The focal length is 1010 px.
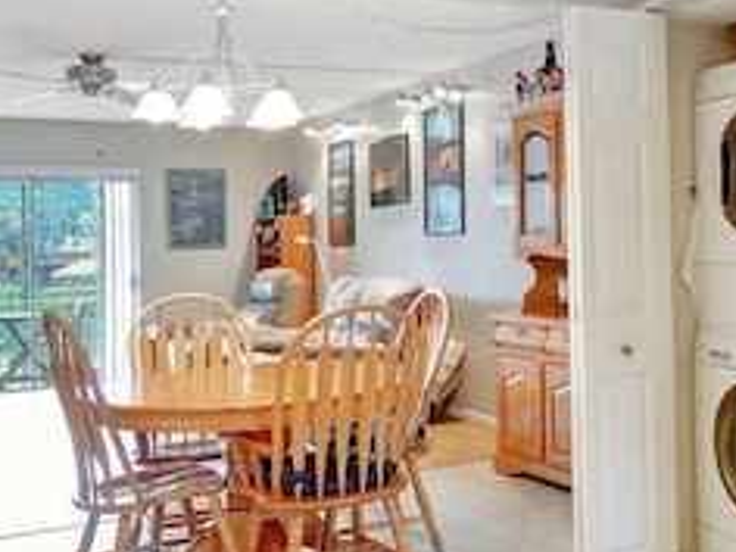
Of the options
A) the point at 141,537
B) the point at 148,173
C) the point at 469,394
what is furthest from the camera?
the point at 148,173

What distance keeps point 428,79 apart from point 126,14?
2.51 meters

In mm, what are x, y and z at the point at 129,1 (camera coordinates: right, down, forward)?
(-1063, -1258, 4860)

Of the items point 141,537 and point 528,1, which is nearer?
point 528,1

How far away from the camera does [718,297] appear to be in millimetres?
3227

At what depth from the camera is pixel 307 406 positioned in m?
3.25

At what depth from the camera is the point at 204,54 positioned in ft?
20.6

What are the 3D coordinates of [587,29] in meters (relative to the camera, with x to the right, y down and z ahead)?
(0.70, -0.78, 3.14)

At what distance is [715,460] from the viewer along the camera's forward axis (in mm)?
3282

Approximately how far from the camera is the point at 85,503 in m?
3.43

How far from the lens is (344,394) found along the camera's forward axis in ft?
10.7

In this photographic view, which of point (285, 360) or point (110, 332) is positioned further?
point (110, 332)

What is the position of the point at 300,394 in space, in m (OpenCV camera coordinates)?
(-0.20, 0.37, 3.22)

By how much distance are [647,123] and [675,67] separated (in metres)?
0.26

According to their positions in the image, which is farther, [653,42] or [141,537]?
[141,537]

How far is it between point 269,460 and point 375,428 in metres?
0.36

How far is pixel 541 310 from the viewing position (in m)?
5.24

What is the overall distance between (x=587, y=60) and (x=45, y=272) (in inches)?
274

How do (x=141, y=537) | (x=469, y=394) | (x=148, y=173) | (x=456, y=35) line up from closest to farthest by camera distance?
1. (x=141, y=537)
2. (x=456, y=35)
3. (x=469, y=394)
4. (x=148, y=173)

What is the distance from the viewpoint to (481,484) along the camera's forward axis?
502 cm

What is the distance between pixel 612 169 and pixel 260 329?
5006mm

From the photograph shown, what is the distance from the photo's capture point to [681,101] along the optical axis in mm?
3315

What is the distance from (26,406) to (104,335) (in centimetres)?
133
